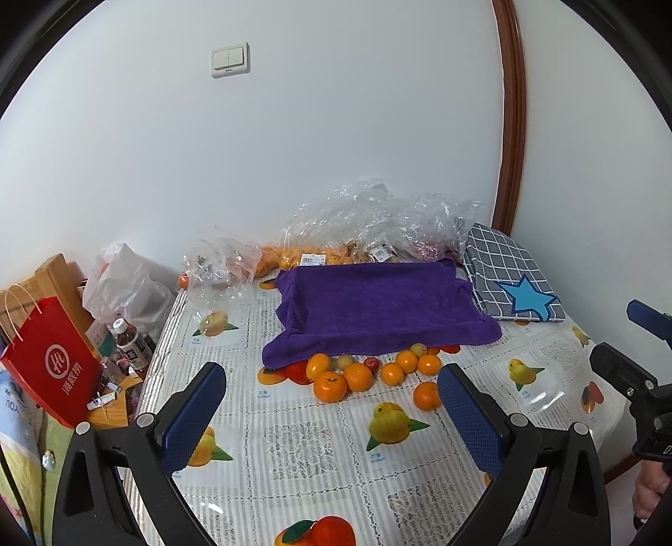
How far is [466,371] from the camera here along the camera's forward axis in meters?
0.350

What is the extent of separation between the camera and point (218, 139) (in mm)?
488

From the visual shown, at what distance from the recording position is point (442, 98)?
1.687 ft

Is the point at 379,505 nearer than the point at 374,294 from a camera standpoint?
Yes

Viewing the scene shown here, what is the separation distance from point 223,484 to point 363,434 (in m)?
0.181

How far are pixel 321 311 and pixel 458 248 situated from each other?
36.2 centimetres

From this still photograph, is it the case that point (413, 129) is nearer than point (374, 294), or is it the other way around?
point (374, 294)

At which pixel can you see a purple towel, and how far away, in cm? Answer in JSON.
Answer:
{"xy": [373, 306], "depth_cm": 48.1}

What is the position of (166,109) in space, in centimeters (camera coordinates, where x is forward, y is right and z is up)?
(40.5, -39.8, 43.4)

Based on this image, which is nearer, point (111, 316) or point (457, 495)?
point (457, 495)

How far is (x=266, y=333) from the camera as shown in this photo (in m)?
0.428

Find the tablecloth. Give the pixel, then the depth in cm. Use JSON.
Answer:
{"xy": [303, 453], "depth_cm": 25.8}

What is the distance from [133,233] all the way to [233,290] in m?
0.389

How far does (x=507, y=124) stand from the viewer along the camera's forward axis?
55.1 cm

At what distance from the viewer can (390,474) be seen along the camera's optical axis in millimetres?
234

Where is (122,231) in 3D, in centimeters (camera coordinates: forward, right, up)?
(53.5, -59.1, 16.8)

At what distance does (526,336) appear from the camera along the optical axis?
1.293ft

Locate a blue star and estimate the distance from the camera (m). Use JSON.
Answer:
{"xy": [531, 298], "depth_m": 0.457}

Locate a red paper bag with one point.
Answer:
[45,357]

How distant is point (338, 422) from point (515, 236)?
0.812 metres

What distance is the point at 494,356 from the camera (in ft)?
1.203
